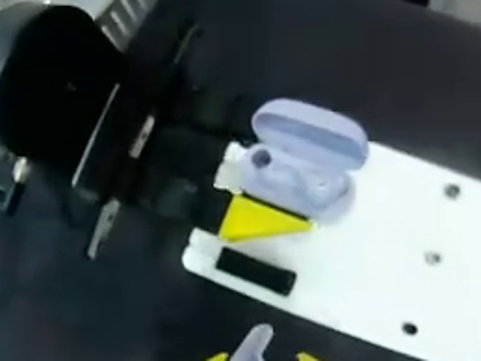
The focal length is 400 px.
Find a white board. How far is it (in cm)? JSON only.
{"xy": [424, 272], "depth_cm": 30.3}
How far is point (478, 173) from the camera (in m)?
0.317
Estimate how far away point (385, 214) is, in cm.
31.6
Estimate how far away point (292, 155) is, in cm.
16.1
